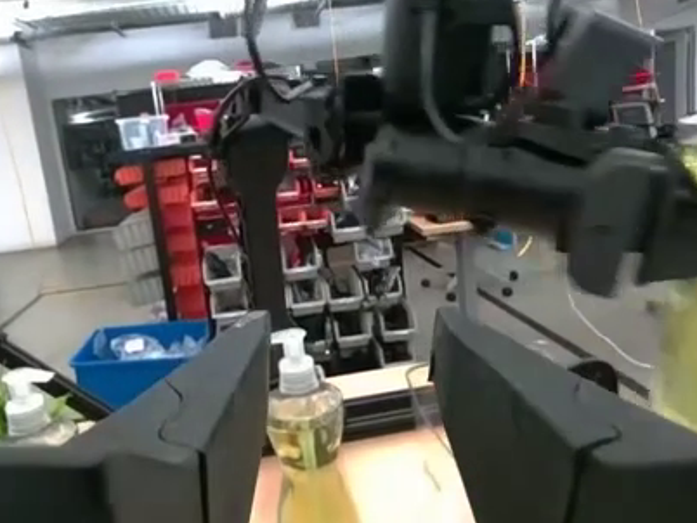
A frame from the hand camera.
How far should the end effector advance along its axis to be level with the soap bottle at (37, 430)?
Options: 37.1cm | 22.7cm
Answer:
22.7cm
The soap bottle at (37, 430): left or right of the hand?
Options: left | right
Answer:
left
